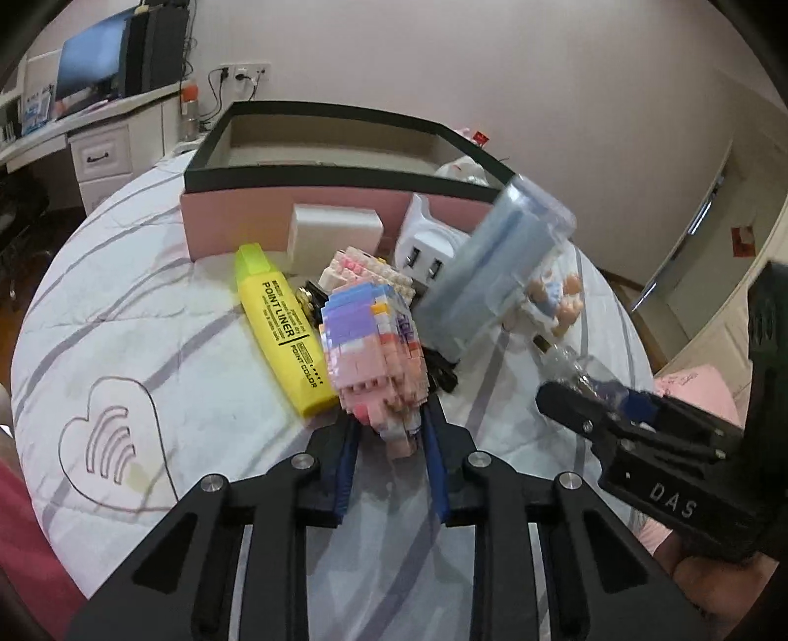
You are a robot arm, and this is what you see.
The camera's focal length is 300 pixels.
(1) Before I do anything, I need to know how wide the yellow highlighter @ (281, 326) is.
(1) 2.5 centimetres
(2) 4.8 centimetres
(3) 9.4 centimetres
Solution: (1)
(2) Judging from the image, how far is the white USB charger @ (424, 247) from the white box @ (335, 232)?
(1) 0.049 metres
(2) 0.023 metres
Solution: (1)
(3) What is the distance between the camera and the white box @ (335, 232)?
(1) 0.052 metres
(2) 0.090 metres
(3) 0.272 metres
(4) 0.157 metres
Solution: (4)
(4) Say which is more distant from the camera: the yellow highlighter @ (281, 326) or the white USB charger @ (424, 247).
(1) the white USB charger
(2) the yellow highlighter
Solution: (1)
